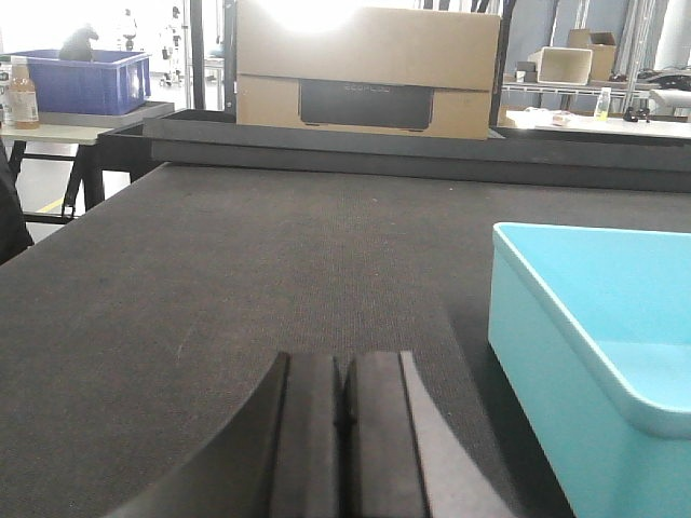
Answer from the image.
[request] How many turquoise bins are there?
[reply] Just one.
[request] Tell me the distance from the viewpoint to the dark royal-blue plastic crate seen at (85,81). (Unit: centimetres) Roughly is fine.
[reply] approximately 146 cm
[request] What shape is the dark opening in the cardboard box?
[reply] It is roughly a wide rectangle.
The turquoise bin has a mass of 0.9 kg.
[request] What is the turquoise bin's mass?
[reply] The turquoise bin's mass is 0.9 kg.
[request] Compute the norm of the vector from the spot at (230,382) to the large brown cardboard box seen at (367,70). (Unit: centimetres) Roughly is fine.
[reply] approximately 70 cm
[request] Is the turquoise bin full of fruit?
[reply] No, no fruit is visible.
[request] distance the side bench seen at (81,118) and the spot at (355,337)
(Unit: centimetres) Roughly is fine.
[reply] approximately 129 cm
[request] Of the side bench seen at (81,118) and the large brown cardboard box seen at (367,70), which sits deeper in the scene?
[reply] the side bench
